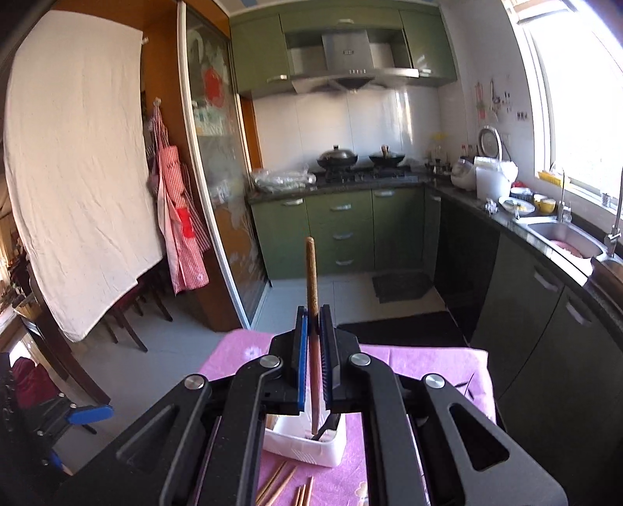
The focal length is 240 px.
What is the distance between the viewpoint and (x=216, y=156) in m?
1.26

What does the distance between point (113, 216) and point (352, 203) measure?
147.1 centimetres

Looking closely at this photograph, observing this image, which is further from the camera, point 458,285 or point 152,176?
point 458,285

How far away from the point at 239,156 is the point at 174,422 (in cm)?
180.8

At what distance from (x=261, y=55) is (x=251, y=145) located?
0.79 metres

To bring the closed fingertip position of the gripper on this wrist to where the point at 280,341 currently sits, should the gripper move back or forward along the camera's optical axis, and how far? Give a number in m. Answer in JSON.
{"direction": "back", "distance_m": 0.032}

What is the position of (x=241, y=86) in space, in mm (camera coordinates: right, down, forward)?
(-511, -1295, 1431)

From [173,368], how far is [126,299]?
63.0 cm

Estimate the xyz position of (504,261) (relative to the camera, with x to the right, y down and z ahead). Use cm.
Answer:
(79.1, 2.0, 73.6)

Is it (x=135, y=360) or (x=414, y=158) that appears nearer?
(x=135, y=360)

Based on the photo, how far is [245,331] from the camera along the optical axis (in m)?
0.57

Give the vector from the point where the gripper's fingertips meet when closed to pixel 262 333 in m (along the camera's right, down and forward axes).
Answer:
(-0.114, 0.150, 0.426)

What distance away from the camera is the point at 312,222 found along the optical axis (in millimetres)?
1746

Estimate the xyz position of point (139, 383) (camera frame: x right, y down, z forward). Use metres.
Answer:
(-1.154, 0.862, 1.149)

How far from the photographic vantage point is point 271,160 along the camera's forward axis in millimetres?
2046

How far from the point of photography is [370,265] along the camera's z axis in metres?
1.89

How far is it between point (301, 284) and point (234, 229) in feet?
2.62

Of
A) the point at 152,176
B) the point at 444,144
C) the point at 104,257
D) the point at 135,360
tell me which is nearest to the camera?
the point at 104,257

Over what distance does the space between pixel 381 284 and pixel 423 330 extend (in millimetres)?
577

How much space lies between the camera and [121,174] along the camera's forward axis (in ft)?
2.72

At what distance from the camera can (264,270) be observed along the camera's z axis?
2.00m

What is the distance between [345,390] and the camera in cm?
7.1

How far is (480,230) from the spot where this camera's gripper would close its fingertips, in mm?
1120

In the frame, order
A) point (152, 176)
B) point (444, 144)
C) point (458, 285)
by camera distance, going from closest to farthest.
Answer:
point (152, 176) → point (458, 285) → point (444, 144)

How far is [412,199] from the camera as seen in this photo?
1.60 metres

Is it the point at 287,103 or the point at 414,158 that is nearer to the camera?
the point at 287,103

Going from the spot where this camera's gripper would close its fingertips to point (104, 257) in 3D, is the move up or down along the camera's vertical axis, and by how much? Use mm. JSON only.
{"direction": "up", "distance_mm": 36}
